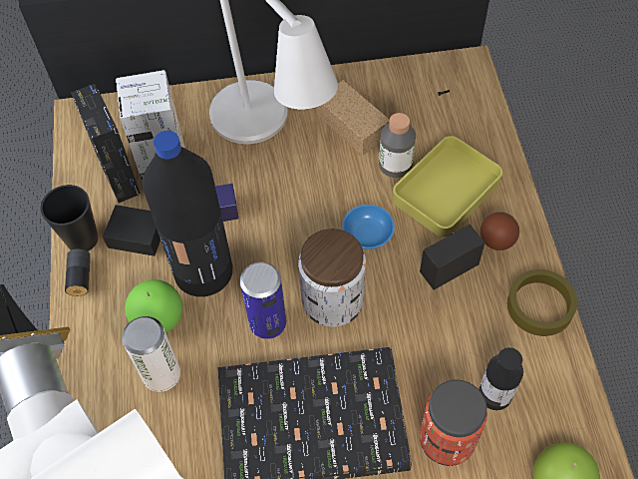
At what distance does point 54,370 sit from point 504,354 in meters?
0.54

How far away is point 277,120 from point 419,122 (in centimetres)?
23.2

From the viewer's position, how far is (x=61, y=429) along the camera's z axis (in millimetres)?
899

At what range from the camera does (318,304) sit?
115.0 centimetres

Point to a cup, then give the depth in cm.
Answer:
(67, 211), 126.4 cm

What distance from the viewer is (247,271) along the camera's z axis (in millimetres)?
1101

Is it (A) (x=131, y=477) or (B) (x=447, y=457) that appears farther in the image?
(B) (x=447, y=457)

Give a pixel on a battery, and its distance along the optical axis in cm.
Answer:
(77, 272), 122.3 cm

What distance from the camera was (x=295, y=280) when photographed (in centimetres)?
124.5

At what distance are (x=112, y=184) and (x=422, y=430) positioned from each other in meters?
0.58

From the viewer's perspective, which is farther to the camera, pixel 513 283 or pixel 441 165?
pixel 441 165

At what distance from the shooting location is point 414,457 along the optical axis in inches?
43.54

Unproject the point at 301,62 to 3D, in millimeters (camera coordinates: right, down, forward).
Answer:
(-20, -202, 969)

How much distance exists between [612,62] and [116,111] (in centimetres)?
164.5

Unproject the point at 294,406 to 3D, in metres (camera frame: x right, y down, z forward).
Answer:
(-0.032, 0.219, 1.115)

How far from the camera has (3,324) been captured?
100.9 centimetres

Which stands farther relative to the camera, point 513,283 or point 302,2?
point 302,2

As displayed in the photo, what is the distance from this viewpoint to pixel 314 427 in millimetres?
1100

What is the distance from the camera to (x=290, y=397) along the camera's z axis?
112.2 cm
